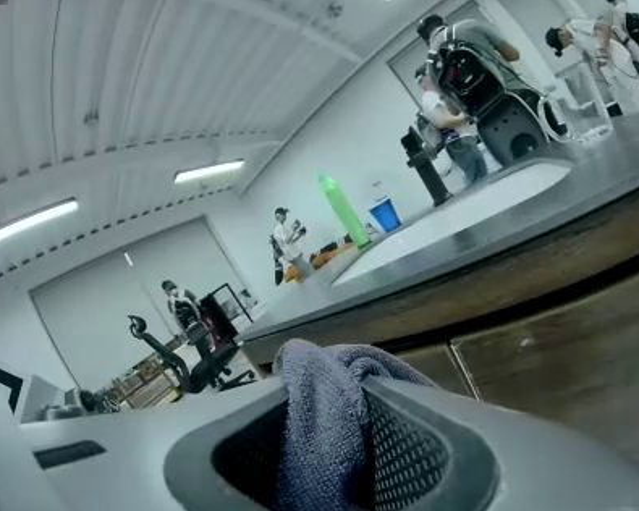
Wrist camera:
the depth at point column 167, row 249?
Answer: approximately 411.0 centimeters
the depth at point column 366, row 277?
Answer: approximately 31.5 centimeters
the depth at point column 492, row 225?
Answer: approximately 20.5 centimeters
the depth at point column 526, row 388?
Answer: approximately 19.8 centimeters
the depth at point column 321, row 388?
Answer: approximately 9.0 centimeters
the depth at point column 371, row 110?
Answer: approximately 333.2 centimeters
